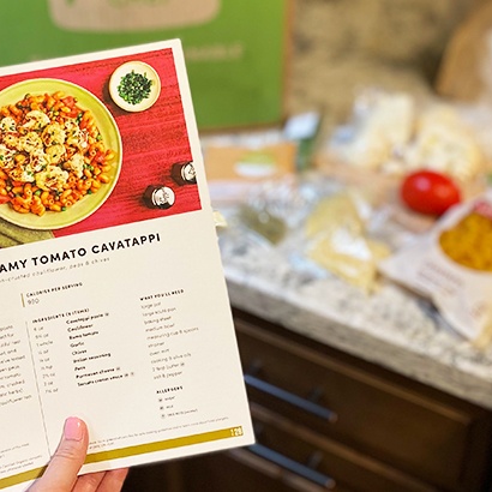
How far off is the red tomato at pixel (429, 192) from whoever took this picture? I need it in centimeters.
139.1 centimeters
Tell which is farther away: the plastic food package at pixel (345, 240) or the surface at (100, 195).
the plastic food package at pixel (345, 240)
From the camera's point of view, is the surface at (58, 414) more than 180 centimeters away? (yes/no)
no
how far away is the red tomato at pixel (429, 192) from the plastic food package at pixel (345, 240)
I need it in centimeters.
13.4 centimeters
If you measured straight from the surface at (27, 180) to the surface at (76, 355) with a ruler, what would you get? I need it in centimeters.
14.4 centimeters
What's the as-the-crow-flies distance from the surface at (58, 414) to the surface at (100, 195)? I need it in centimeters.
17.7 centimeters
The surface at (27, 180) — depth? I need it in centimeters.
92.2 centimeters
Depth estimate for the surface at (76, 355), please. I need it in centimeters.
92.3 centimeters
